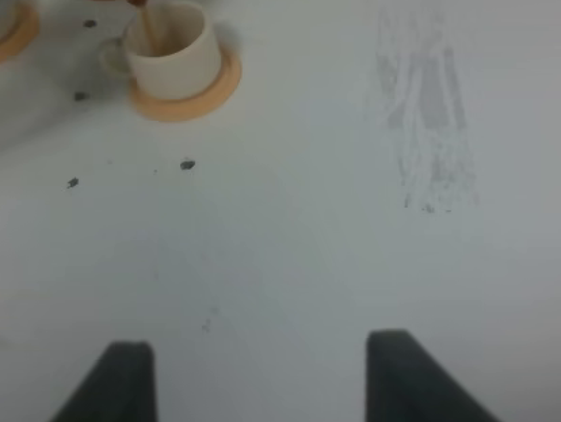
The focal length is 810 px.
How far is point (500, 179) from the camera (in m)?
0.424
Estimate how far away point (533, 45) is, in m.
0.481
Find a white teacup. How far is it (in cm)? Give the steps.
Pixel: (176, 75)
Endpoints: (135, 81), (211, 21)
Apparent span = √((211 − 135)² + (81 − 21)²) = 97 px
Actual span ≈ 5.9 cm
Distance from the camera = focal length × actual span ÷ apparent span = 810 × 5.9 ÷ 97 = 49.3 cm
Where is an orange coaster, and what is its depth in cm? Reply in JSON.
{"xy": [4, 49], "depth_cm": 57.6}
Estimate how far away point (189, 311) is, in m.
0.413
